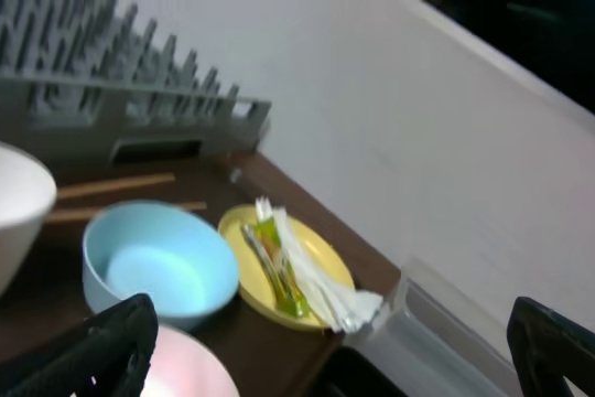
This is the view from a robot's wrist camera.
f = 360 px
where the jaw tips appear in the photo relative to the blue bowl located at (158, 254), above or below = below
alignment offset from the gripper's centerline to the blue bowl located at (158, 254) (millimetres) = left by 160, down by 116
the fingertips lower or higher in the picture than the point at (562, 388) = higher
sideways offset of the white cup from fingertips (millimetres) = left by 200
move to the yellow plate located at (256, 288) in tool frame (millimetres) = left by 77, down by 174, forward by 232
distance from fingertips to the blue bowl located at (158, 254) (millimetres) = 287
